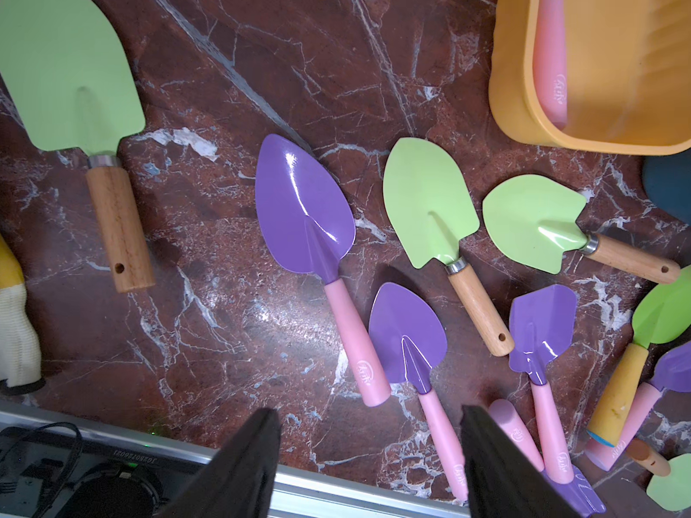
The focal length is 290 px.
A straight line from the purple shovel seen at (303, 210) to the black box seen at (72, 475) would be 27.9 cm long.
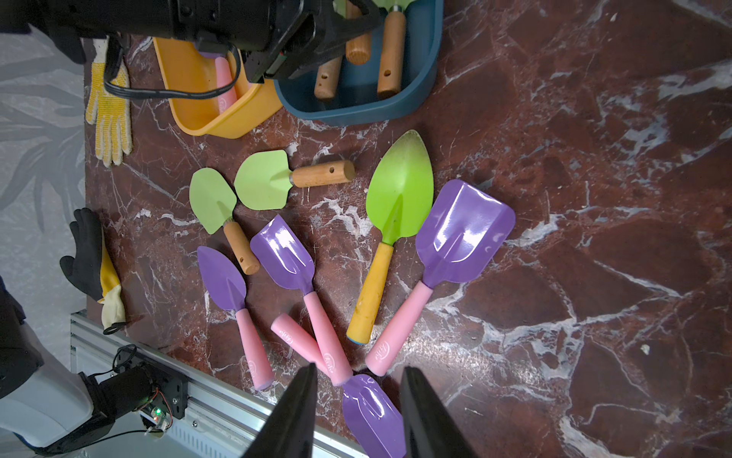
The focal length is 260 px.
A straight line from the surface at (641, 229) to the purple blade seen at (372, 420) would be 30.8 cm long.
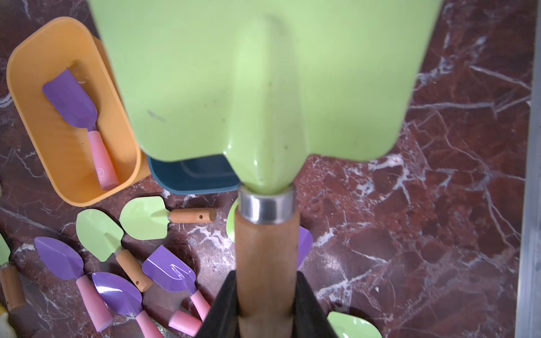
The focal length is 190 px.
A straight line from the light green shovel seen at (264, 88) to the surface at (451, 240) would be 39.9 cm long.
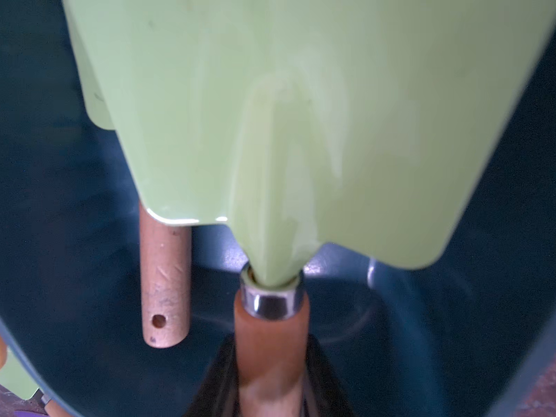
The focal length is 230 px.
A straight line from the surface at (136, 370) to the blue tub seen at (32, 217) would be 8.7 cm long.
